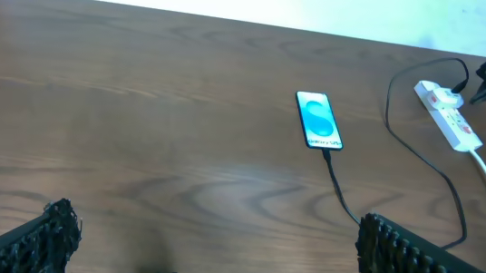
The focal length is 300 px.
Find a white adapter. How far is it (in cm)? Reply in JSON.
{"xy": [442, 102], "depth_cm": 67.3}
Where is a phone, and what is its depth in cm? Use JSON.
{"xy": [317, 118], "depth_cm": 62.6}
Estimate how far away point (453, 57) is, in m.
0.903
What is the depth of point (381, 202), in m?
0.520
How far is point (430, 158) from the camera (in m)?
0.605
